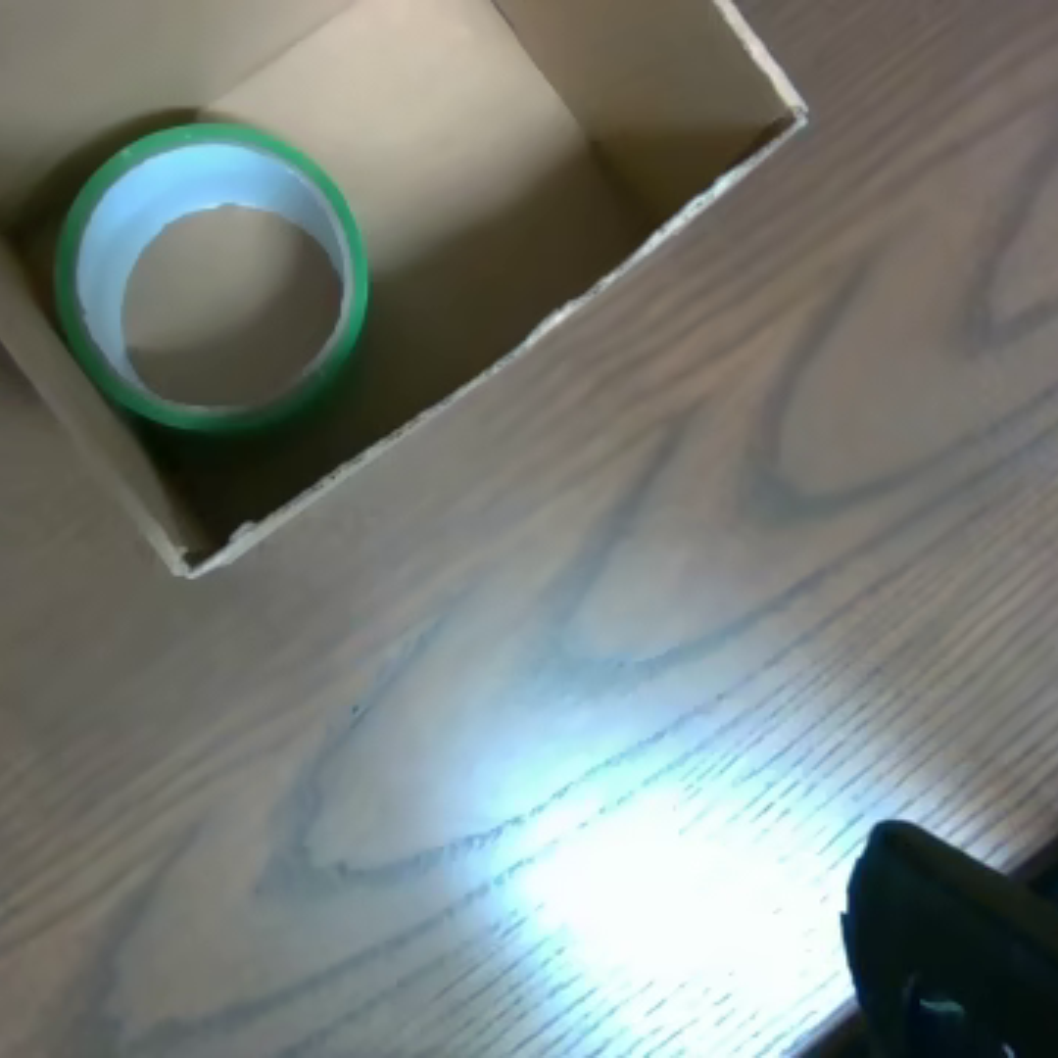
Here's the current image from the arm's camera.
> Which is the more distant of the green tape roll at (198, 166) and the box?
The box
